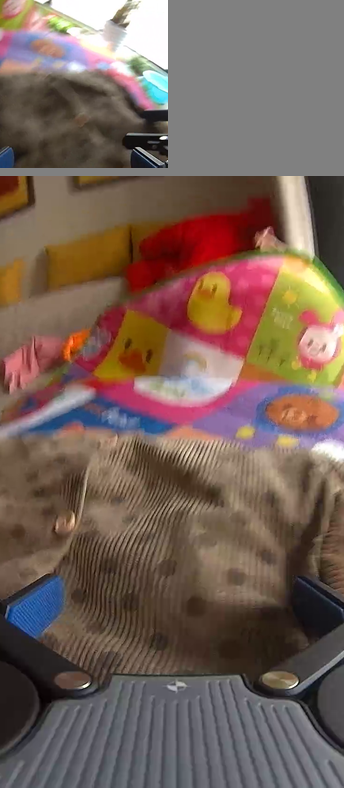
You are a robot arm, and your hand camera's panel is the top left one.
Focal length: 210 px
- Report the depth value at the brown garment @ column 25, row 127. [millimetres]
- about 194 millimetres
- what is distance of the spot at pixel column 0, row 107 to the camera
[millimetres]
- about 197 millimetres
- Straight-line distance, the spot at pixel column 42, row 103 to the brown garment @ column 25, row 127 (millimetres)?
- about 41 millimetres
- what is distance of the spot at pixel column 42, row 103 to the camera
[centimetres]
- about 23 centimetres
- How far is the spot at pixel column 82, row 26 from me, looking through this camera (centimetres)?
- about 255 centimetres
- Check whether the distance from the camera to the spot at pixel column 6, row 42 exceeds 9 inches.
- yes
